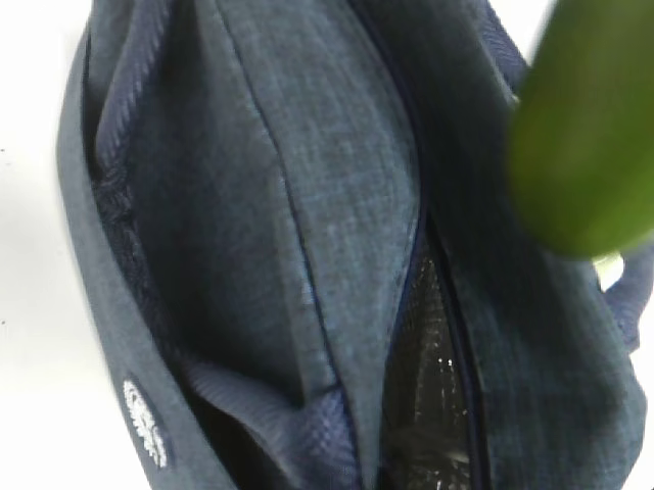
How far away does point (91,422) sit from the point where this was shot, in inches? Approx. 10.4 inches
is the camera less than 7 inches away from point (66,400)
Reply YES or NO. NO
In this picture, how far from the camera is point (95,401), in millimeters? Approx. 266 millimeters
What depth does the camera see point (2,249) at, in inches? Approx. 10.3 inches
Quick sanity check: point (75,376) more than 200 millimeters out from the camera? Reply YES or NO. YES
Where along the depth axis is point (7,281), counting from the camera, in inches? Approx. 10.3 inches
